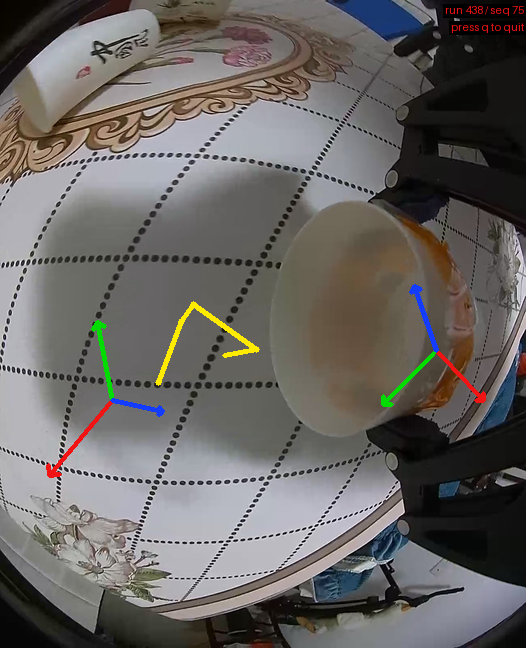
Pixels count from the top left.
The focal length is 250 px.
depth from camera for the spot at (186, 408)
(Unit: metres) 0.147 m
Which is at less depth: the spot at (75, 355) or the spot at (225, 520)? the spot at (75, 355)
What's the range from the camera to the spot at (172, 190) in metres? 0.139 m
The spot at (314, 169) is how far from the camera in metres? 0.167 m
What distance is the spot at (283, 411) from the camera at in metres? 0.166 m
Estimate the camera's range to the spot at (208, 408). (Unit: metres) 0.151 m
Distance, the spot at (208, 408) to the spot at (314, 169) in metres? 0.193 m
